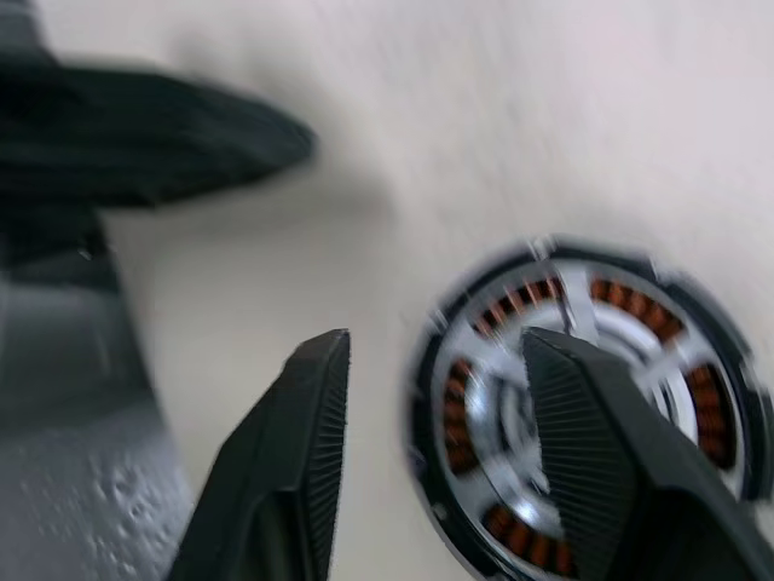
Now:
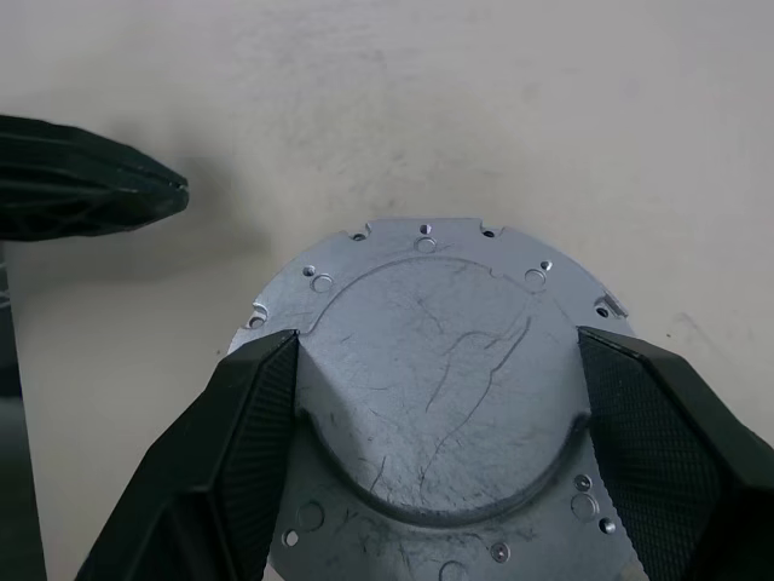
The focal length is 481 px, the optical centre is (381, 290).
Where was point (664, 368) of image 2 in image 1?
on the gripper
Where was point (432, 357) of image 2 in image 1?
hidden
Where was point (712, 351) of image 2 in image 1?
out of view
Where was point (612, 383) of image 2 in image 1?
on the gripper
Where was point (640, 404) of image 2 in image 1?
on the gripper
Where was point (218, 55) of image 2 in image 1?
out of view
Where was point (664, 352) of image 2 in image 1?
on the gripper
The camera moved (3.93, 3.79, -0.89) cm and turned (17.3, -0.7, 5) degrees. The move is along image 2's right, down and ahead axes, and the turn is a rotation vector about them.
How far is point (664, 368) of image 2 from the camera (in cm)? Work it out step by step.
Same point in image 1: it moves with the camera, so can't triangulate
Depth by eye ≈ 7.3 cm
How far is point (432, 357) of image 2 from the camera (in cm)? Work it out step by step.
Same point in image 1: hidden, so can't triangulate
Depth by eye ≈ 9.5 cm
